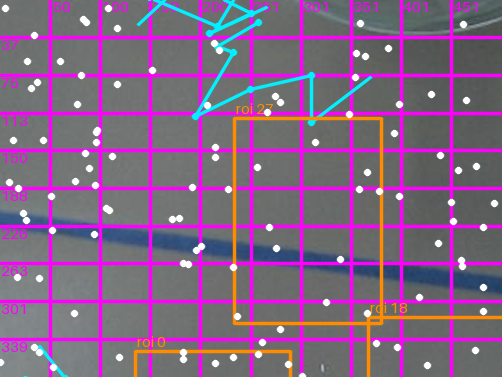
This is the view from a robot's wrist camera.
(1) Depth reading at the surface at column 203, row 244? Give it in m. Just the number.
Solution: 0.39
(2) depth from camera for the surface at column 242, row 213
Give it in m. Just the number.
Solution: 0.38
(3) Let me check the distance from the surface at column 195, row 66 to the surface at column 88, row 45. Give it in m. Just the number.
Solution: 0.06
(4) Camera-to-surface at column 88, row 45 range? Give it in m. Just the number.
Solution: 0.37
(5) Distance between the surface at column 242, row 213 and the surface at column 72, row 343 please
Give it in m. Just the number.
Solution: 0.13
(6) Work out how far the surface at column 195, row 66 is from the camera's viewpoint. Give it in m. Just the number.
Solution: 0.37
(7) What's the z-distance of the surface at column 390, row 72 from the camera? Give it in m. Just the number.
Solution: 0.37
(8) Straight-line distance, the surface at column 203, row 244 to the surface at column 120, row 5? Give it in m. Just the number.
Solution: 0.14
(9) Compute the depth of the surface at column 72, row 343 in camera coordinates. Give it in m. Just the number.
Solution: 0.40
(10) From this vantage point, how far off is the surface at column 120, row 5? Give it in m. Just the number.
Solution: 0.36
